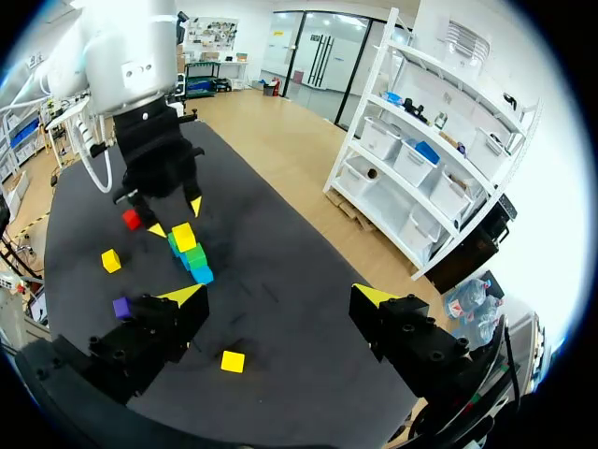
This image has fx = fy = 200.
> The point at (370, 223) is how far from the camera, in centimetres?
150 cm
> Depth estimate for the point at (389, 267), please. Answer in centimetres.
130 cm
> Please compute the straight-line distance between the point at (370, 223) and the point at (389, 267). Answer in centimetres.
40 cm
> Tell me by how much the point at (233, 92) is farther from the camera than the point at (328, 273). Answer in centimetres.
291 cm
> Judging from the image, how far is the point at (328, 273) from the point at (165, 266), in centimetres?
32 cm
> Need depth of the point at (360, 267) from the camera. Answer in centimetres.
125 cm
